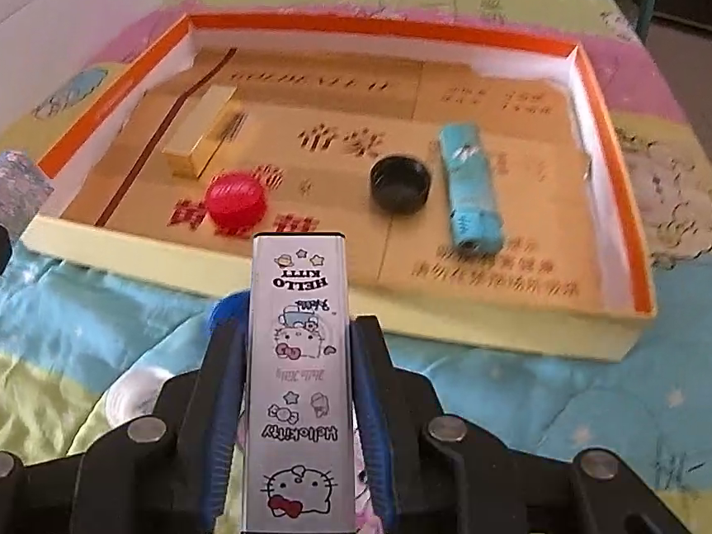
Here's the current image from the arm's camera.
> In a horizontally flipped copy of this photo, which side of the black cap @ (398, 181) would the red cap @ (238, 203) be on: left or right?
Right
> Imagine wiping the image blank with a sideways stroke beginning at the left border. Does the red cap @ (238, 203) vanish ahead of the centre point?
Yes
